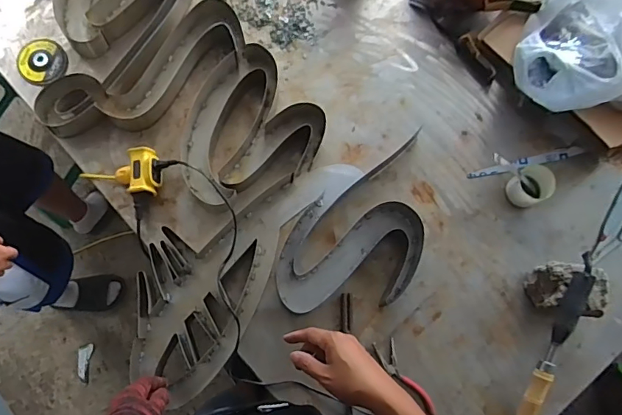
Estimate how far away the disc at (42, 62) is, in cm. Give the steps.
Endpoints: (16, 62), (68, 62)
True size ≈ 10.5 cm
Apparent size = 68 − 16 = 52 px
Focal length ≈ 450 px
Distance from the camera = focal length × true size / apparent size = 450 × 10.5 / 52 = 90.9 cm
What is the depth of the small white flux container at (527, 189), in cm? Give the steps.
Endpoints: (504, 186), (556, 186)
True size ≈ 9.5 cm
Apparent size = 556 − 504 = 52 px
Distance from the camera = focal length × true size / apparent size = 450 × 9.5 / 52 = 82.2 cm
